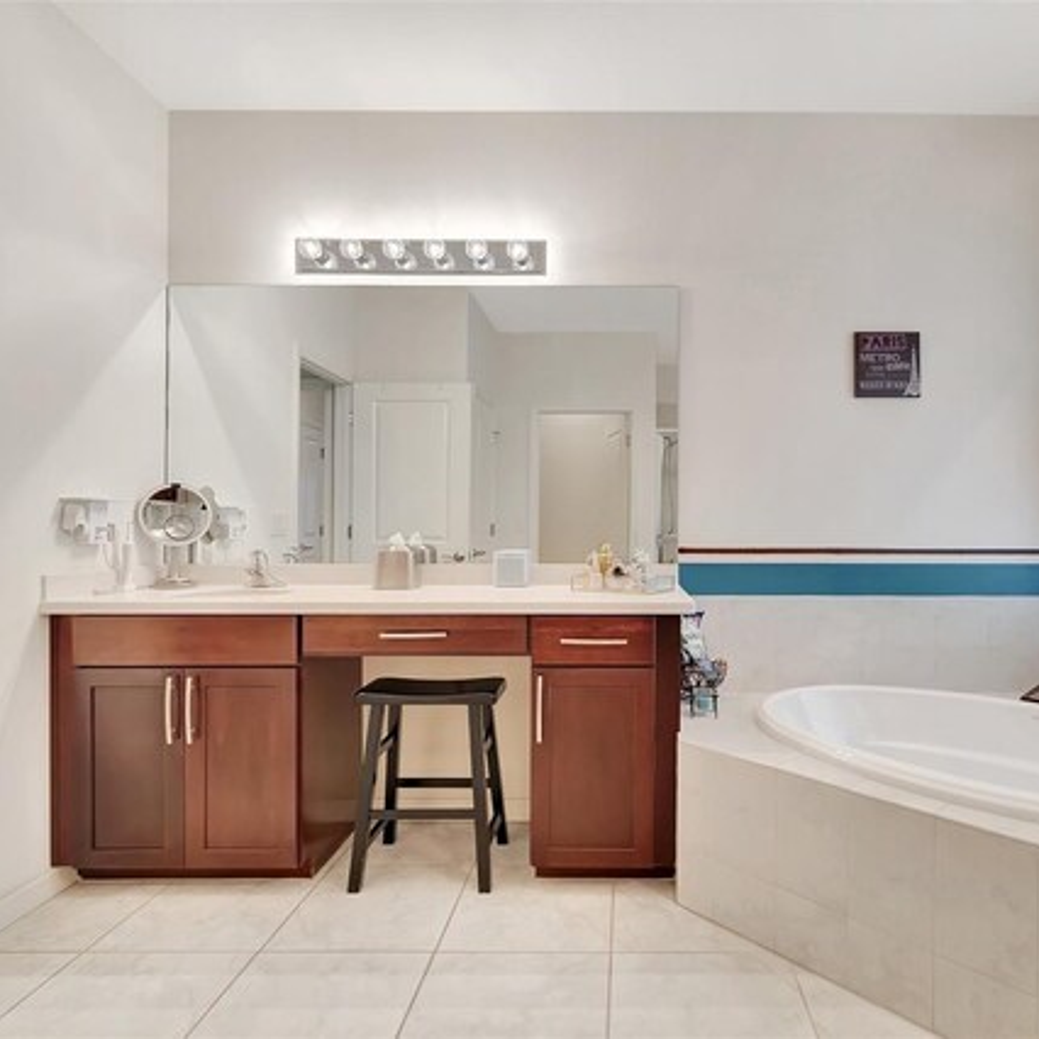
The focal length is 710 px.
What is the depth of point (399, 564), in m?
2.50
